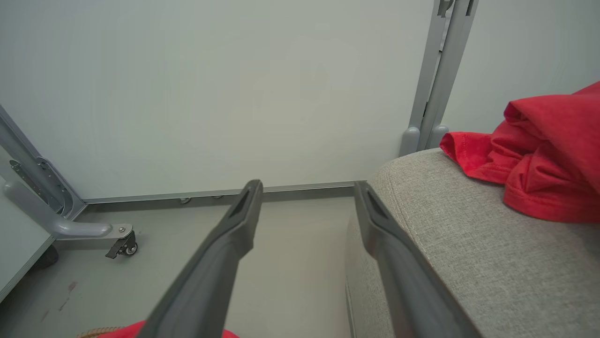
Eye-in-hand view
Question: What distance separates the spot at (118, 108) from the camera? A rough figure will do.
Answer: Roughly 51 centimetres from the viewpoint.

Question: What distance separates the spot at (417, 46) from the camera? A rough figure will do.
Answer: Roughly 44 centimetres from the viewpoint.

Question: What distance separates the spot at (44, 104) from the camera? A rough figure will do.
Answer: Roughly 50 centimetres from the viewpoint.

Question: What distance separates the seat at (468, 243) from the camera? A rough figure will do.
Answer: Roughly 18 centimetres from the viewpoint.

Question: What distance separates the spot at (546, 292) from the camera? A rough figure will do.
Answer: Roughly 14 centimetres from the viewpoint.

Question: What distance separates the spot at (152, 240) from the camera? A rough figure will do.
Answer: Roughly 64 centimetres from the viewpoint.

